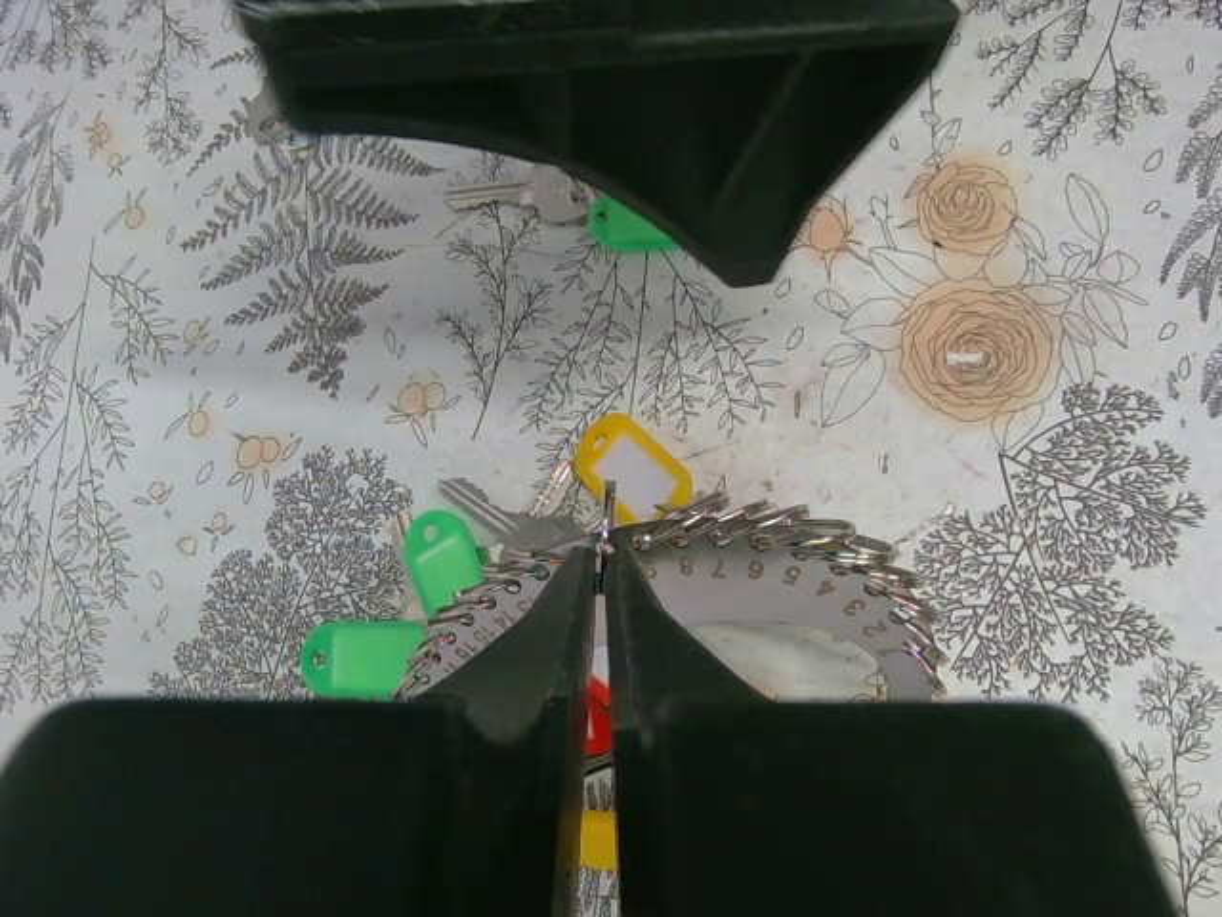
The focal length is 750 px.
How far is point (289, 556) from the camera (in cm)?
23.4
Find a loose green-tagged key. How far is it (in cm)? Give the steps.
Location: (619, 226)
Edge pixels: (588, 209), (653, 252)
Span in the image = √((653 - 588)² + (252 - 209)²) = 78 px
Real span ≈ 2.5 cm
Distance = focal length · real span / span in the image = 750 · 2.5 / 78 = 24.0 cm
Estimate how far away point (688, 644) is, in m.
0.097
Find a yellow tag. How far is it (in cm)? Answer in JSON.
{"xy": [632, 465], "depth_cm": 20.4}
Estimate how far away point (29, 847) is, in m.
0.030
